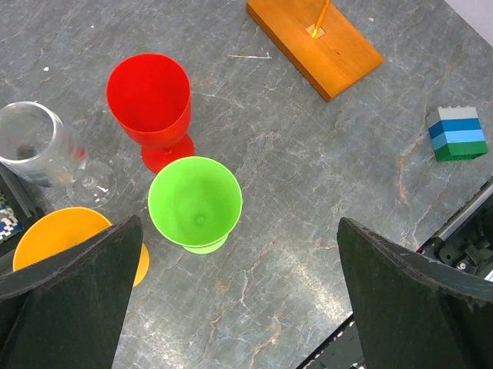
Q: If this picture were rotated 90 degrees clockwise, which of the red cup at 148,86 or the green cup at 196,196 would be further left?
1. the red cup
2. the green cup
A: 2.
Q: In a coordinate system for this image where y increases upward, would the red cup at 148,86 get a lower y value than the green cup at 196,196?
1. yes
2. no
A: 2.
Q: If the wrist camera were remounted upside down, on which side of the green cup at 196,196 would the gripper show up in its photos, right or left?
1. right
2. left
A: 2.
